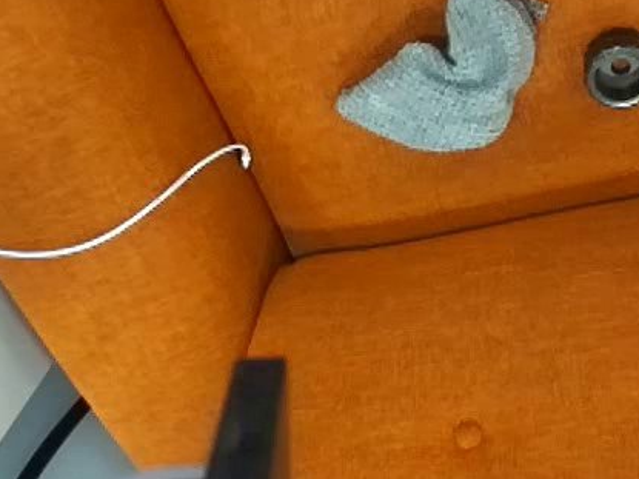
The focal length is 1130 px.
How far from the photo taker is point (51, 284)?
3.413 feet

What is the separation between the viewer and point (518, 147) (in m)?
1.02

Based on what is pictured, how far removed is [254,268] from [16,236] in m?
0.23

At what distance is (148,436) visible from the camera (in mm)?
1135

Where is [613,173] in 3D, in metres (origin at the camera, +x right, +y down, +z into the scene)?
(0.267, -0.060, 1.010)

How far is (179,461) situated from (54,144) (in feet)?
1.18

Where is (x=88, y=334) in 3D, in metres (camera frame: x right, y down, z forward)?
(-0.215, 0.090, 1.072)

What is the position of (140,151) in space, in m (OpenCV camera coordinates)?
(-0.155, -0.076, 1.000)

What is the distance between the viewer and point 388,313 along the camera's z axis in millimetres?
1011

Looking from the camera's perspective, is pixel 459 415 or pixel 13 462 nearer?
pixel 459 415

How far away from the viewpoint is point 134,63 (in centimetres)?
100.1

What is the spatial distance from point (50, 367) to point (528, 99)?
0.58 m

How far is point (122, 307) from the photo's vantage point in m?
1.05

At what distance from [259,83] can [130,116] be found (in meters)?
0.13

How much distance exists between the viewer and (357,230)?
1.11m

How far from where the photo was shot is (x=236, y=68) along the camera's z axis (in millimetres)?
1052

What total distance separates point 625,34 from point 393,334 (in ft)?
1.06

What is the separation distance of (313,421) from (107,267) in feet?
0.76

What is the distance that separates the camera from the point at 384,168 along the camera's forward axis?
106.6cm
